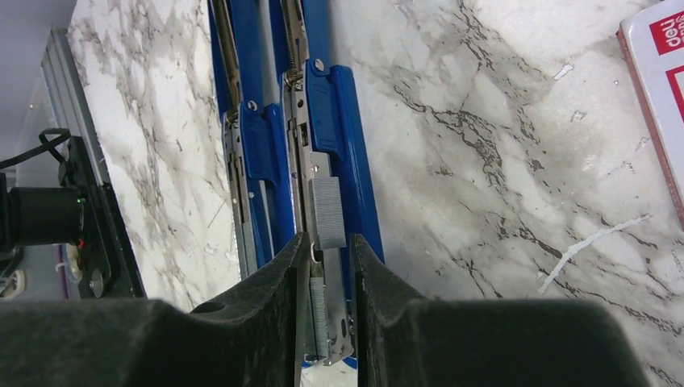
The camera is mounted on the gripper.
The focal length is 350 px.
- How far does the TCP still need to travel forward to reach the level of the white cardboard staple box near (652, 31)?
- approximately 0.9 in
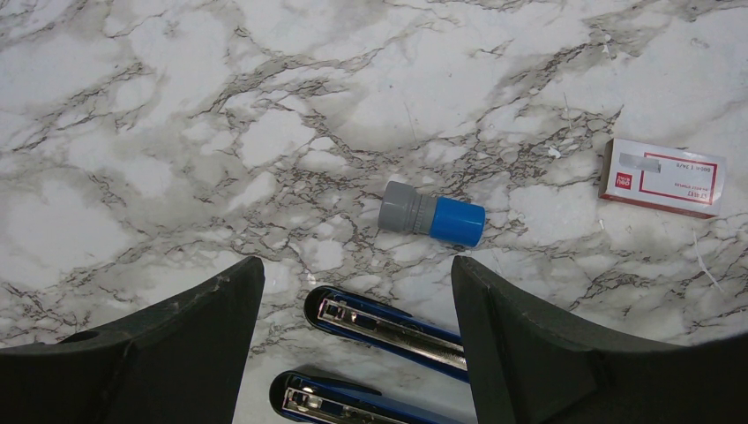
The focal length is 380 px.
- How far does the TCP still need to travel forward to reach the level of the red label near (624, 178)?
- approximately 3.7 in
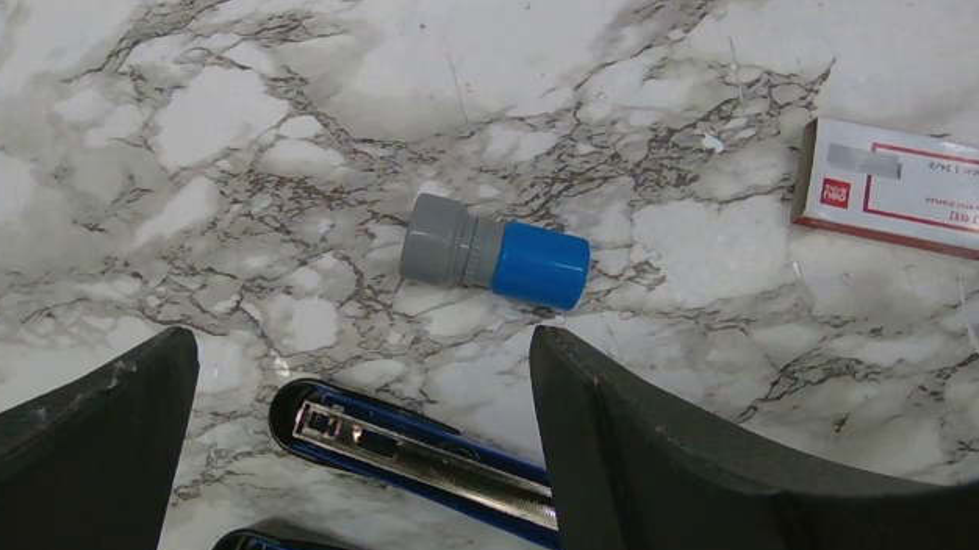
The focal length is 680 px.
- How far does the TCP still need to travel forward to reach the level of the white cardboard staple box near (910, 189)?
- approximately 3.6 in
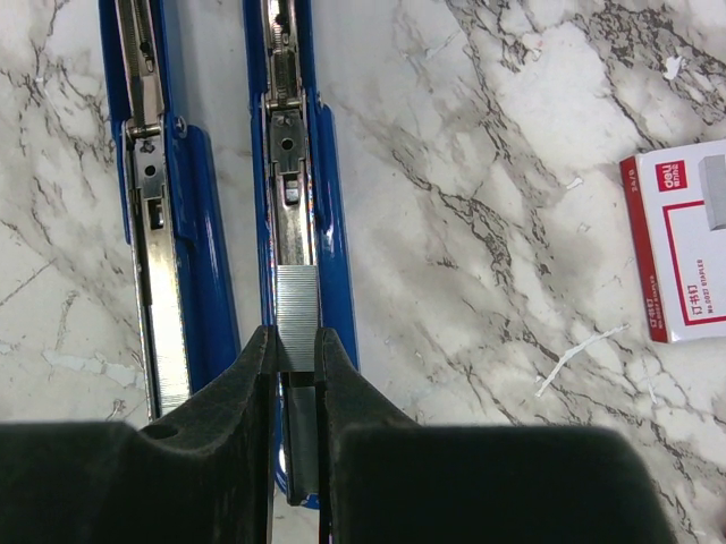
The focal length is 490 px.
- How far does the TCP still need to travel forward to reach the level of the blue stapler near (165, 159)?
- approximately 2.3 in
